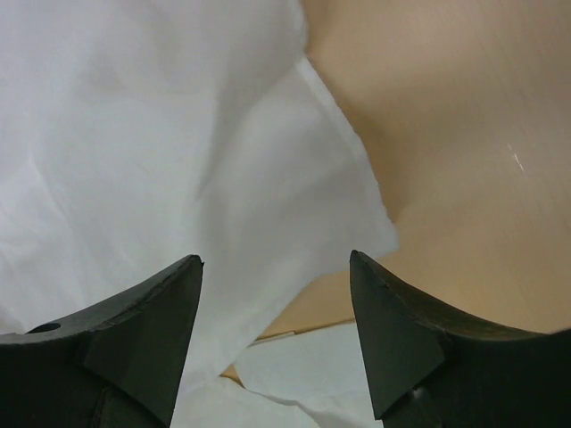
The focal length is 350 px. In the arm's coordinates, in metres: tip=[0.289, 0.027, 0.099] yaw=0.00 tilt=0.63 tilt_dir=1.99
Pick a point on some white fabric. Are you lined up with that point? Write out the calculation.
White fabric: pixel (173, 128)
Where the gripper would land if it went straight down: (313, 213)
Gap right in the image ≈ -0.085 m
Gap up in the image ≈ 0.051 m
Image right, in the arm's axes = (cos(yaw), sin(yaw)) = (cos(0.00), sin(0.00)) = (1.000, 0.000)
Image up, in the arm's axes = (-sin(yaw), cos(yaw)) = (0.000, 1.000)
Move = gap right × image right + gap up × image up = -0.085 × (1.000, 0.000) + 0.051 × (0.000, 1.000) = (-0.085, 0.051) m
Target = tip + move = (0.289, 0.027) + (-0.085, 0.051) = (0.204, 0.078) m
Length of the move = √((-0.085)² + 0.051²) = 0.099 m
Lined up (within 0.02 m)? 0.099 ≥ 0.02, so no
